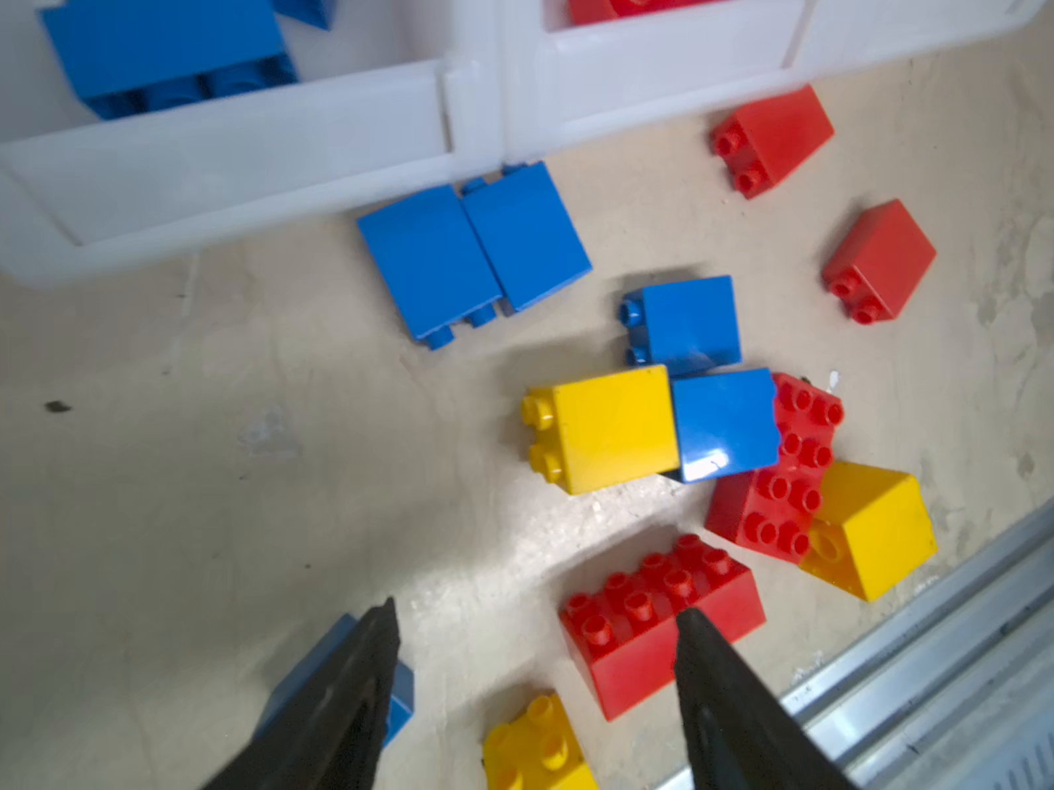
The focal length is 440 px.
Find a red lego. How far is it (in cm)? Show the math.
Position in the image: (619, 623)
Edge pixels: (580, 664), (749, 571)
Span in pixels = √((749 - 580)² + (664 - 571)²) = 193 px
Physical span ≈ 6.4 cm
Depth = focal length · physical span / span in pixels = 440 · 6.4 / 193 = 14.6 cm
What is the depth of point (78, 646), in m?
0.127
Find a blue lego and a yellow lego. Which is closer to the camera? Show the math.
Blue lego: pixel (676, 316), depth ≈ 16.1 cm
Yellow lego: pixel (601, 421), depth ≈ 13.7 cm
Depths: 13.7 < 16.1
Closer: yellow lego
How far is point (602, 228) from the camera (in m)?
0.170
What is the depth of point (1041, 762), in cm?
22.9
